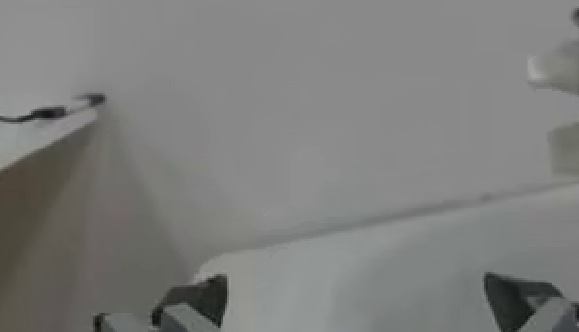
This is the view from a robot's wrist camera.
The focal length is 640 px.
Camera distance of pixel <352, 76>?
roughly 70.3 cm
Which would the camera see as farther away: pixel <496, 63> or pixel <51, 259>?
pixel <51, 259>
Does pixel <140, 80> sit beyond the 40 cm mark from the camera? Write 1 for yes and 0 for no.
1
